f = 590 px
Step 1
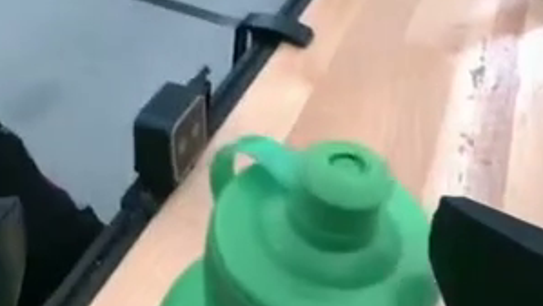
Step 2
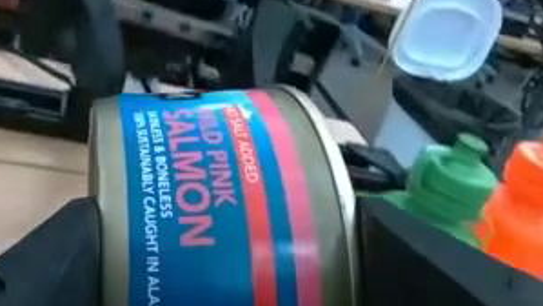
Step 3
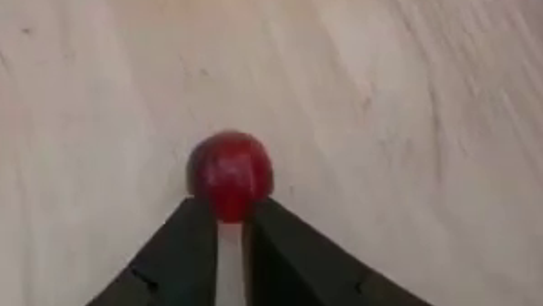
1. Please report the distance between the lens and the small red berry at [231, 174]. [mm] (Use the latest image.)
111 mm or so.
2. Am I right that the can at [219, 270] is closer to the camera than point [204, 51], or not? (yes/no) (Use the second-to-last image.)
Yes.
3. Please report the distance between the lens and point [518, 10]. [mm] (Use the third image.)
Its depth is about 146 mm.
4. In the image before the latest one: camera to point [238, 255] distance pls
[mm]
The depth is 96 mm.
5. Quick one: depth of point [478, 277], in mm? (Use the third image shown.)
Its depth is about 122 mm.
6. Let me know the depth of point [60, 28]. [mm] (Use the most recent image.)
Somewhere near 129 mm.
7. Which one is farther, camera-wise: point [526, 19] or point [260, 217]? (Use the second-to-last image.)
Point [526, 19] is more distant.
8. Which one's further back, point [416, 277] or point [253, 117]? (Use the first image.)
Point [253, 117] sits farther back.
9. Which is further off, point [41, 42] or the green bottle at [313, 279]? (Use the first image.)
I'd go with point [41, 42].
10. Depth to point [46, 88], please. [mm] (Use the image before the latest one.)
Roughly 598 mm from the viewpoint.
